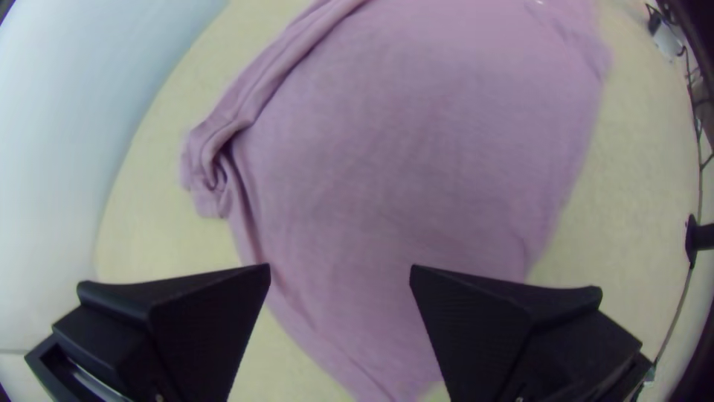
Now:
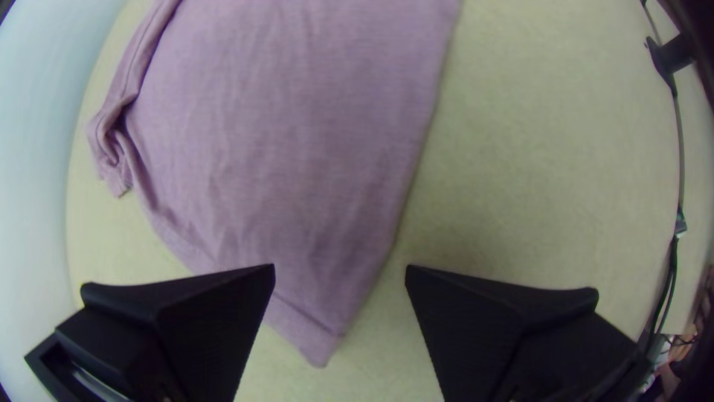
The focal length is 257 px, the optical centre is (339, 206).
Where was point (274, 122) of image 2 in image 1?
[408, 242]
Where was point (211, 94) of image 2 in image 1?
[350, 181]
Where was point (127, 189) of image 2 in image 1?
[218, 216]
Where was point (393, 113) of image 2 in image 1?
[497, 272]
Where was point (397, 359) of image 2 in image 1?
out of view
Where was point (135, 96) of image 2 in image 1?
[249, 124]
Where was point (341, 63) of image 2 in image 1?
[475, 214]
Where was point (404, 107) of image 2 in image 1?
[506, 269]
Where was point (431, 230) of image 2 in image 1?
hidden
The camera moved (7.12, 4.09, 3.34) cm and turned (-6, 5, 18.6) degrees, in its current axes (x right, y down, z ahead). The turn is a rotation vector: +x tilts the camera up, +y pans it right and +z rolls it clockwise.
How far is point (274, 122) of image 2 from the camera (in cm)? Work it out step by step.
Same point in image 1: (408, 242)
Lens distortion: small
With the camera's turn undone = (408, 242) rotated by (6, -5, -18.6) degrees = (388, 195)
Shift in x = 388 - 274 = 114 px
Pixels from centre = 388 - 339 = 49 px
Depth = (focal length * move right - pixels from centre * move ahead) / shift = (257 * 7.12 - 49 * 3.34) / 114 = (1829.84 - 163.66) / 114 = 1666.18 / 114 = 14.6 cm
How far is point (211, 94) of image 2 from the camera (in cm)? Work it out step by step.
Same point in image 1: (350, 181)
Lens distortion: too large to triangulate
Estimated depth ~ 14.9 cm
